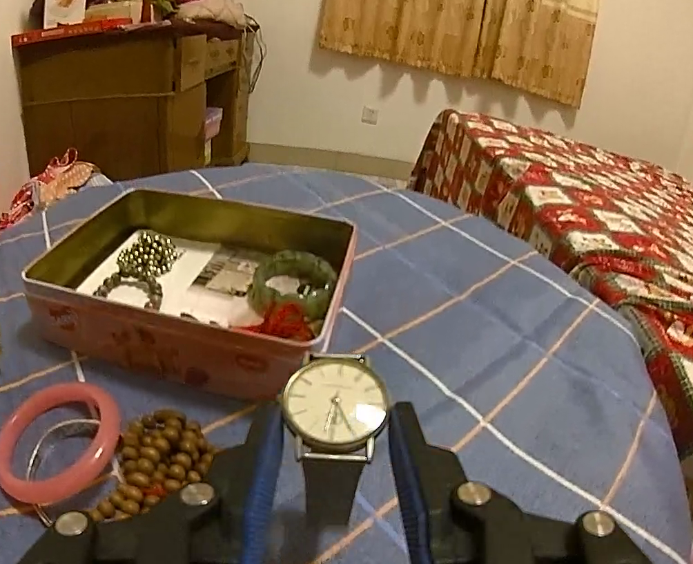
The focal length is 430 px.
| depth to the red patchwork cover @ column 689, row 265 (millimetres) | 497 |
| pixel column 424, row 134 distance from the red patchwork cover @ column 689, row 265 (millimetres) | 2013 |
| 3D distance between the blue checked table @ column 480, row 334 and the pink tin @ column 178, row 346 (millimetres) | 213 |
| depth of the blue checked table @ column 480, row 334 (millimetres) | 306 |
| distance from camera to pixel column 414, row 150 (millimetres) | 2392 |
